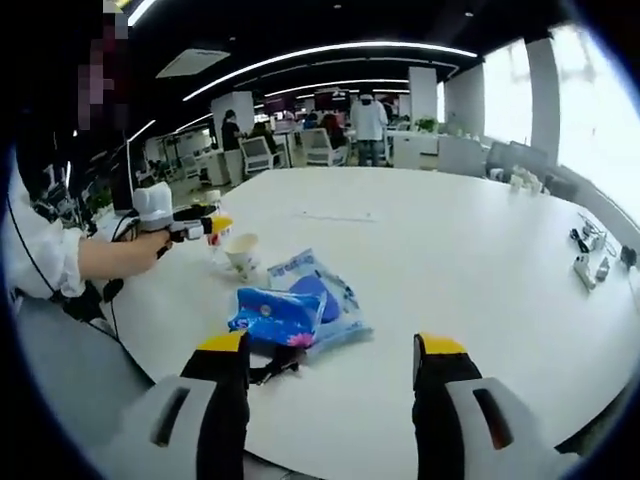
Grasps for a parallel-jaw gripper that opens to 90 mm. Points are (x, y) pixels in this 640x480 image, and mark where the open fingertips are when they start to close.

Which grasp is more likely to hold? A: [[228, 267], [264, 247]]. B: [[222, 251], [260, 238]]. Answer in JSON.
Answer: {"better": "A", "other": "slips"}

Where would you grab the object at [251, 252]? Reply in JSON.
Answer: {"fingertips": [[225, 264], [265, 248]]}

